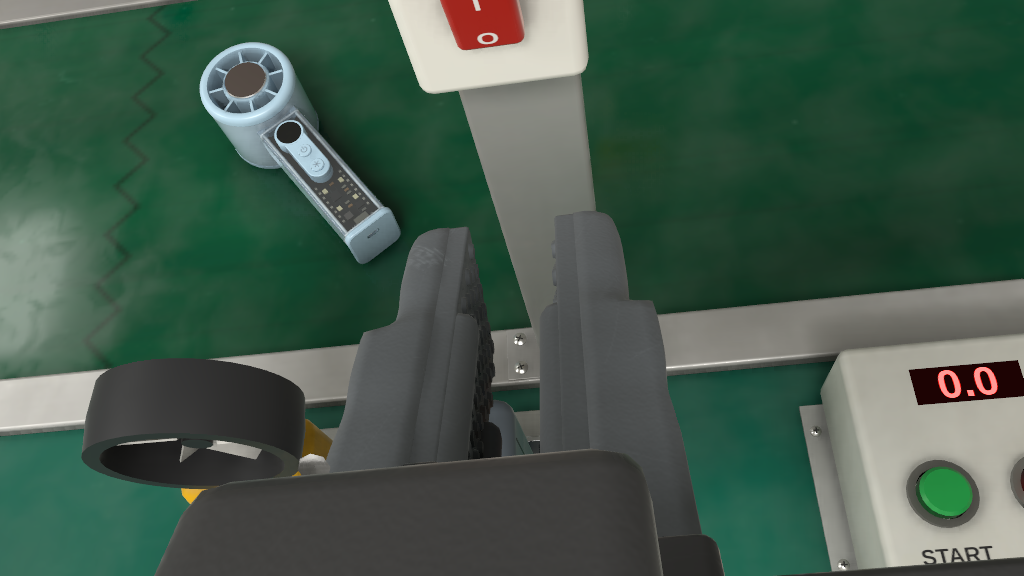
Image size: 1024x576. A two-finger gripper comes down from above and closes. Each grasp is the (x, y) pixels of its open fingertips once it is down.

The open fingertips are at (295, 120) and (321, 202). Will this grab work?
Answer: No

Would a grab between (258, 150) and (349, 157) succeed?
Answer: No

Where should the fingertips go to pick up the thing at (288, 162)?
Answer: [[273, 184], [336, 130]]

